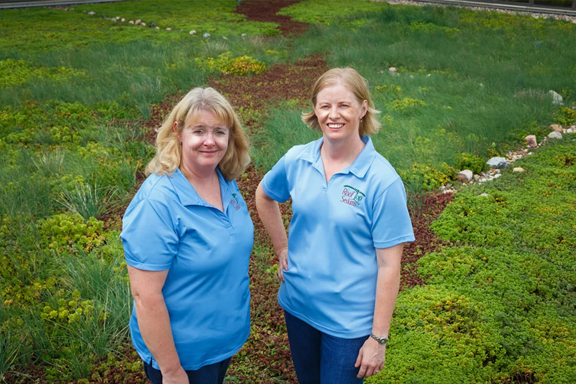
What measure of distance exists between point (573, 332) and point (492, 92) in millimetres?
6531

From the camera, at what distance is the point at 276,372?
12.9 feet

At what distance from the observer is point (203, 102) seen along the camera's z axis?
2.39 metres

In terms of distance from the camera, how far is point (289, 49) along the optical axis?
1448 centimetres

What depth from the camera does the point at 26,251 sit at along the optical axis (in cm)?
495

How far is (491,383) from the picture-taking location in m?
3.70

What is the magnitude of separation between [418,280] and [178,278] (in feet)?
10.6

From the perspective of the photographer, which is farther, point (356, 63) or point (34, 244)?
point (356, 63)

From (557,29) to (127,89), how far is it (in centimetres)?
1405

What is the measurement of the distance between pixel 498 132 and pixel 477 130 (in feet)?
1.21

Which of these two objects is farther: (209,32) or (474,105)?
(209,32)

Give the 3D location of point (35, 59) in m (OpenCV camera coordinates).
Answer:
(-6.70, -3.51, 12.73)

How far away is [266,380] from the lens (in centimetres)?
382

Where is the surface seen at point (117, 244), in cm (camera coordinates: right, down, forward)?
(-178, 55, 501)

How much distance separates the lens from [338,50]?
13.3 meters

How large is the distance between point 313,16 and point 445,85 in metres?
12.6

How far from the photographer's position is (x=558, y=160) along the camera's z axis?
728 cm

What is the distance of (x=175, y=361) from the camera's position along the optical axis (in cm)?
226

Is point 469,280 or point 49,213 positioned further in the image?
point 49,213

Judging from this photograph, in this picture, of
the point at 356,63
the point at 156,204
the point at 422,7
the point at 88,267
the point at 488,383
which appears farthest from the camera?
the point at 422,7

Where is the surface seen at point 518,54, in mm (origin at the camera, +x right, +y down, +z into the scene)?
(5884, -3503, 12273)

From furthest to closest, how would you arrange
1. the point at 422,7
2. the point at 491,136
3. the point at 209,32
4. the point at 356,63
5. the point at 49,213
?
the point at 422,7 > the point at 209,32 > the point at 356,63 > the point at 491,136 > the point at 49,213

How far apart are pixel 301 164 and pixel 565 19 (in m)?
21.0
